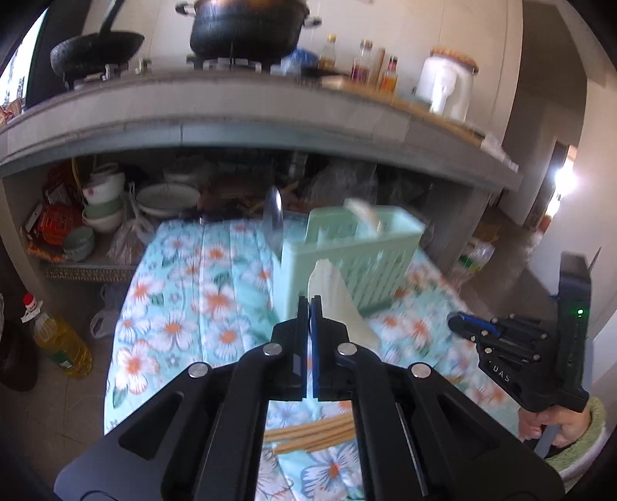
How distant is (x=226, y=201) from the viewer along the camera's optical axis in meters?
0.60

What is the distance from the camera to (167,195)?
24.17 inches

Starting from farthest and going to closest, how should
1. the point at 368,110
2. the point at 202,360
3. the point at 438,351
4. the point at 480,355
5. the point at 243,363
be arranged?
1. the point at 368,110
2. the point at 438,351
3. the point at 202,360
4. the point at 480,355
5. the point at 243,363

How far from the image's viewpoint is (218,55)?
38.1cm

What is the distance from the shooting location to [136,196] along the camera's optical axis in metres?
0.52

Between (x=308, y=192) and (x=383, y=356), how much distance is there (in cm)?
47.8

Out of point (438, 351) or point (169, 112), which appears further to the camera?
point (438, 351)

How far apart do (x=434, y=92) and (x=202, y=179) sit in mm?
873

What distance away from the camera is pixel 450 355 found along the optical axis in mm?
284

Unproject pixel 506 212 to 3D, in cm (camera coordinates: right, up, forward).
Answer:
(376.9, 62.7, 336.0)

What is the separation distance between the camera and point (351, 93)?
1.003ft

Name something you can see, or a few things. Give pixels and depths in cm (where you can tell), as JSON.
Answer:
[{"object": "mint-green utensil caddy", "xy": [347, 258], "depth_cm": 23.9}, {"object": "oil bottle", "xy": [58, 339]}, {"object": "concrete counter", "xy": [231, 116], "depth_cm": 28.1}, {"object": "metal ladle", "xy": [274, 220], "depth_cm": 21.5}, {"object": "white plastic rice paddle", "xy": [339, 297]}]

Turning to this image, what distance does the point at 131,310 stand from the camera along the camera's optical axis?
0.24 m

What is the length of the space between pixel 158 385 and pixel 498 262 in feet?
8.31

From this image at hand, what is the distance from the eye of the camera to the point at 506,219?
3357 mm

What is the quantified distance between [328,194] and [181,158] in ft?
1.62

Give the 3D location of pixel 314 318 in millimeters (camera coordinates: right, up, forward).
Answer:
(2, -33, 102)

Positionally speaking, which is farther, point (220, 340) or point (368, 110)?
point (368, 110)
